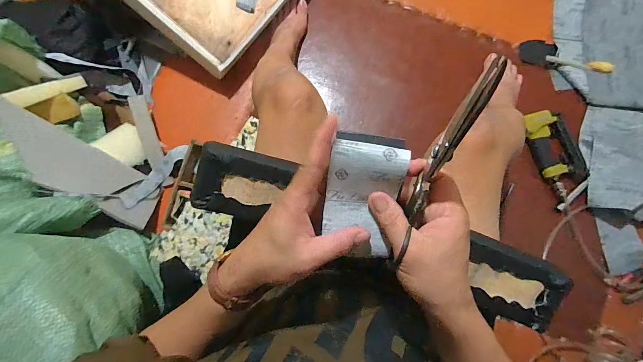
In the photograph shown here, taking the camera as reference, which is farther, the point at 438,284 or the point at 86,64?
the point at 86,64

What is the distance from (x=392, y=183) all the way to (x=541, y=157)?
709 millimetres

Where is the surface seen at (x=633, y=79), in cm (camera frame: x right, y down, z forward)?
(81.3, -26.4, 82.2)

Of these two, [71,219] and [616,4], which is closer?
[71,219]

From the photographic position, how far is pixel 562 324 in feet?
2.477

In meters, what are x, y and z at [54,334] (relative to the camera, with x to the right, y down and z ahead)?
(-0.344, 0.197, 0.407)

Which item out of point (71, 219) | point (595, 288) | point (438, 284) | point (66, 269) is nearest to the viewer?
point (438, 284)

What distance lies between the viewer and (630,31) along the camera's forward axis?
864 millimetres

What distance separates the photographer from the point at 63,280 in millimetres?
455

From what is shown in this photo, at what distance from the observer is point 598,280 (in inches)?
29.65

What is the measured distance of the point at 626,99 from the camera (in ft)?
2.631

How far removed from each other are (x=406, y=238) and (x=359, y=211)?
53mm

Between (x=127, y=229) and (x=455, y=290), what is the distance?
734 millimetres

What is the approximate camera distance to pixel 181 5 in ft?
2.479

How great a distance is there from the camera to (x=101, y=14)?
83.0 cm

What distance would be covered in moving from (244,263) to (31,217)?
52.3 cm

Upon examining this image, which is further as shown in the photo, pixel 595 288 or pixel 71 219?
pixel 595 288

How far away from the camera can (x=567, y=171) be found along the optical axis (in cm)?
78.3

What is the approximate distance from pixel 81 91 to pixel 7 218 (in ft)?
1.295

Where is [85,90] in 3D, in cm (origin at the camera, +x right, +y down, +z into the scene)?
(-61.3, -23.5, 81.7)

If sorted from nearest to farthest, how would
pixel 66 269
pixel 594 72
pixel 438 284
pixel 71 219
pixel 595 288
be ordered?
pixel 438 284, pixel 66 269, pixel 71 219, pixel 595 288, pixel 594 72

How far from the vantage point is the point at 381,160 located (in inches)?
11.15

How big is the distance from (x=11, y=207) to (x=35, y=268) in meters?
0.200
